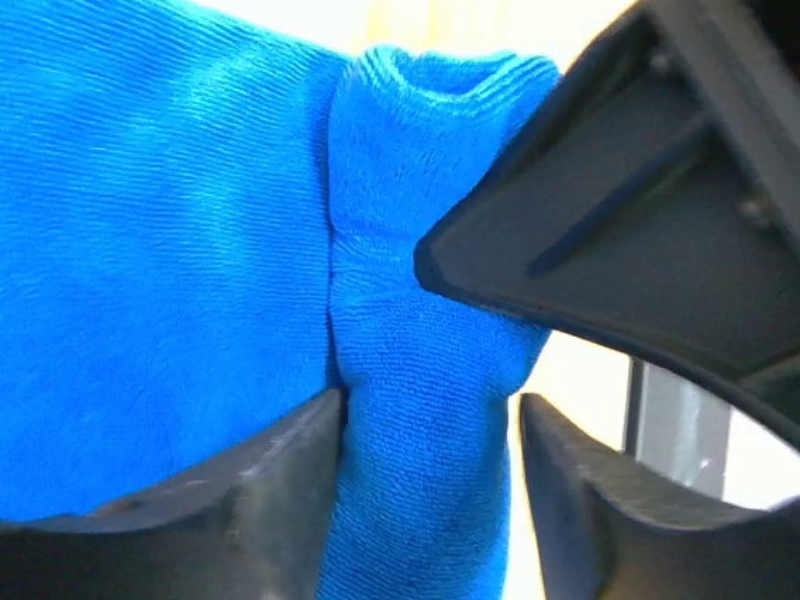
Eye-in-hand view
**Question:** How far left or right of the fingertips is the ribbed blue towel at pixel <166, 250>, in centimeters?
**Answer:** 5.6 cm left.

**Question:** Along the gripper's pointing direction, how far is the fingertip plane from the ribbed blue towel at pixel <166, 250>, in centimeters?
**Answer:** 1.0 cm.

